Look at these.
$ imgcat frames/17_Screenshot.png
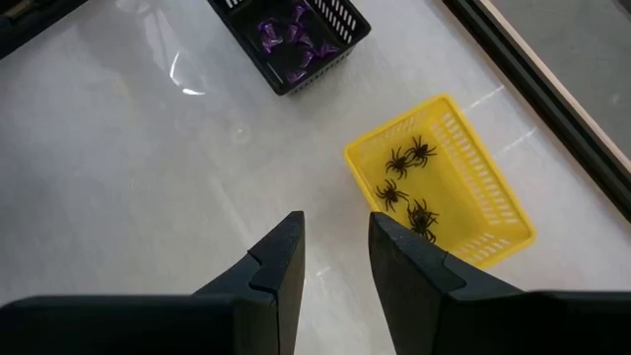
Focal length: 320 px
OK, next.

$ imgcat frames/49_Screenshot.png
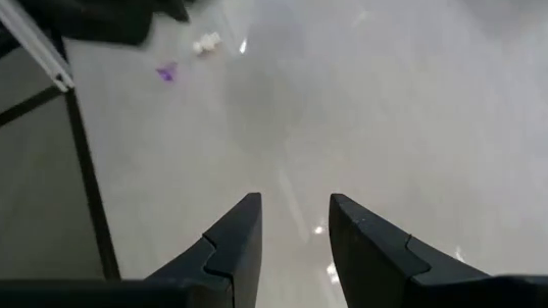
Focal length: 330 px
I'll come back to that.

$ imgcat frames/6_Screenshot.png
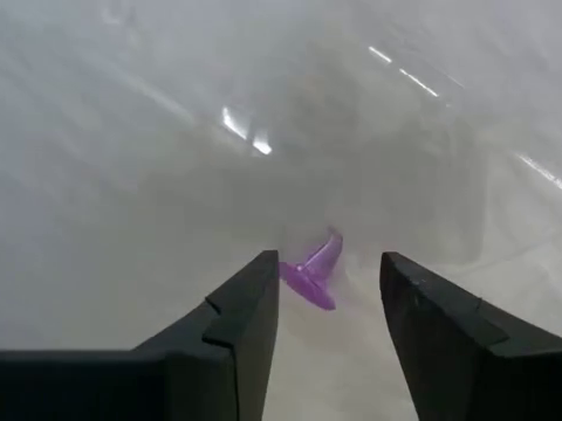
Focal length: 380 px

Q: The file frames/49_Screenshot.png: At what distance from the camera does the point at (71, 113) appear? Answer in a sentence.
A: In camera coordinates, the point at (71, 113) has a depth of 40.9 centimetres.
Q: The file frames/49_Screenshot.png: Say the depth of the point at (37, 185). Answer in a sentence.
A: The picture puts the point at (37, 185) at a depth of 40.1 centimetres.
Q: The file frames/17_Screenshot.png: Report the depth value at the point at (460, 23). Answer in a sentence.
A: Judging by eye, the point at (460, 23) is 35.8 centimetres from the camera.
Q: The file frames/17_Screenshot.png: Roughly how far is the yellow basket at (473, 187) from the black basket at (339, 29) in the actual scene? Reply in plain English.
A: Straight-line distance, the yellow basket at (473, 187) to the black basket at (339, 29): 21.9 centimetres.
